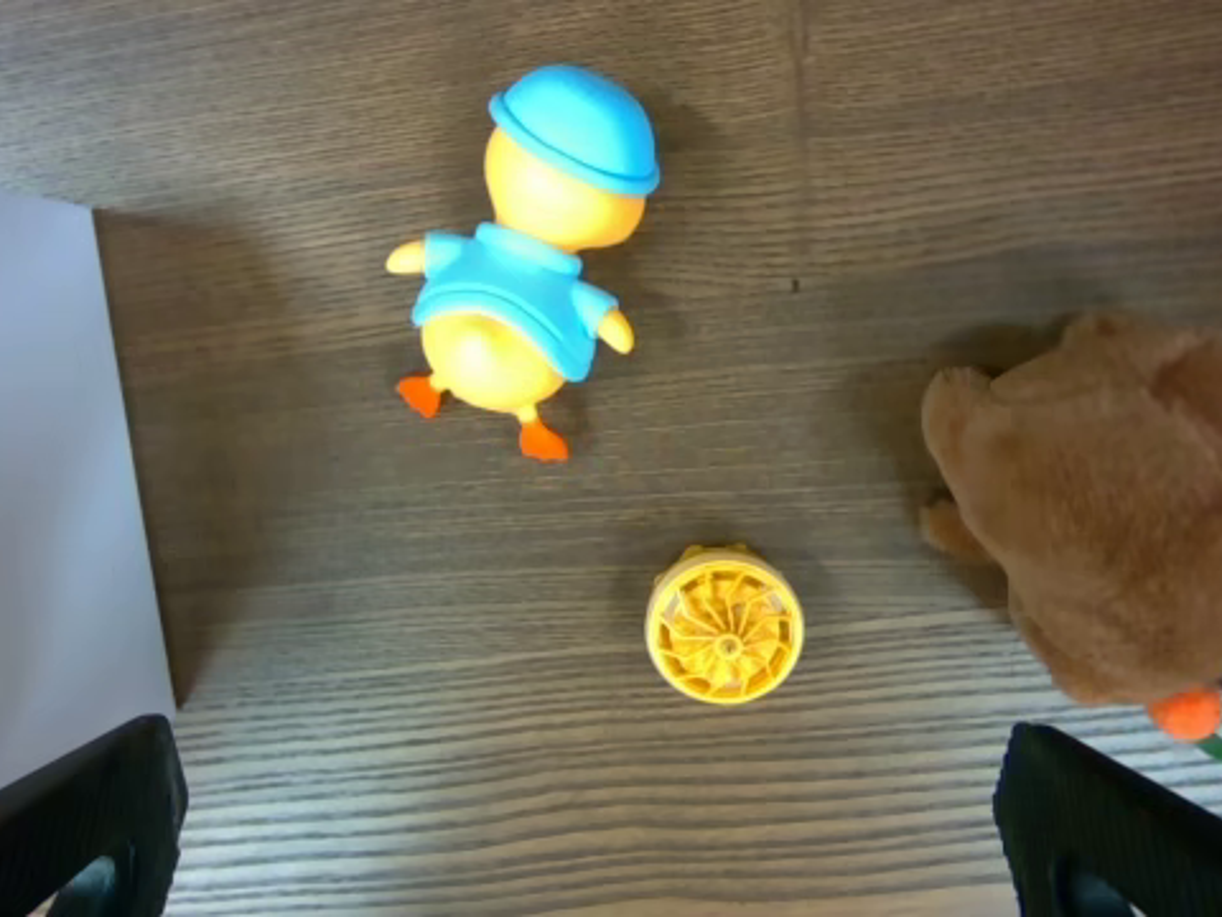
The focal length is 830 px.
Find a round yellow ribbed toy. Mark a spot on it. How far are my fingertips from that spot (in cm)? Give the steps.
Where the fingertips would meet: pixel (594, 759), depth ≈ 9.5 cm
Round yellow ribbed toy: pixel (724, 610), depth ≈ 26.7 cm
Forward = object depth - fingertip depth = 26.7 - 9.5 = 17.2 cm
Right of the fingertips ≈ 4.2 cm
Down from the fingertips ≈ 1.5 cm
Straight-line distance = sqrt(forward^2 + right^2 + down^2) = sqrt(17.2^2 + 4.2^2 + 1.5^2) = 17.8 cm
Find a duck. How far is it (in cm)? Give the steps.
Pixel: (515, 319)
Edge pixels: (455, 397), (633, 97)
Apparent size = sqrt((633 - 455)^2 + (397 - 97)^2) = 349 px
Real size ≈ 10.2 cm
Depth = focal length * real size / apparent size = 830 * 10.2 / 349 = 24.3 cm
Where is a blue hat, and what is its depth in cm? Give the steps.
Pixel: (566, 113)
Edge pixels: (510, 87), (656, 160)
Apparent size = sqrt((656 - 510)^2 + (160 - 87)^2) = 163 px
Real size ≈ 4.6 cm
Depth = focal length * real size / apparent size = 830 * 4.6 / 163 = 23.4 cm
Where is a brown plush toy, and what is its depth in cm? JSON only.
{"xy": [1121, 454], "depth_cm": 20.1}
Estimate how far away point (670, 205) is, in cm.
27.7
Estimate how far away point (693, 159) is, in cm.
27.4
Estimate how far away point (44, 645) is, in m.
0.243
